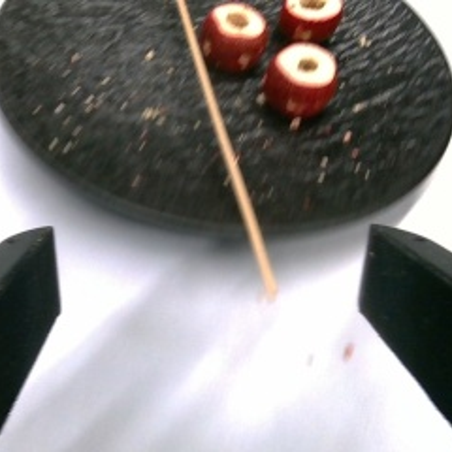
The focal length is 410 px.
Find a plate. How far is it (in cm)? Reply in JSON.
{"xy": [93, 80], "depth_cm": 18.0}
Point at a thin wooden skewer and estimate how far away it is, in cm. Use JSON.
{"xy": [242, 193], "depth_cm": 14.7}
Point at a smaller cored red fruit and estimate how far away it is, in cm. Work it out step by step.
Pixel: (236, 23)
Opposite edges: (201, 31), (266, 42)
Size in pixels = sqrt((266 - 201)**2 + (42 - 31)**2) = 66 px
Physical size ~ 3.0 cm
Depth = focal length * physical size / size in pixels = 410 * 3.0 / 66 = 18.6 cm
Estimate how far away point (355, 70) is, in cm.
19.6
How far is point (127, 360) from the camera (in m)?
0.14
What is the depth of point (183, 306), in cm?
14.5
